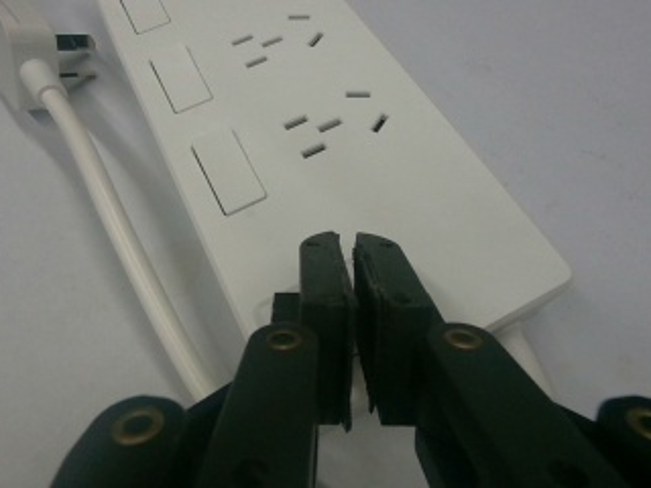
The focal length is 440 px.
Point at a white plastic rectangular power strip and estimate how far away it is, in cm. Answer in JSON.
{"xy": [312, 147], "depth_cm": 13.6}
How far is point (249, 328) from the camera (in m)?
0.10
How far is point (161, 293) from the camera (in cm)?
12.1
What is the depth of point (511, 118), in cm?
16.7
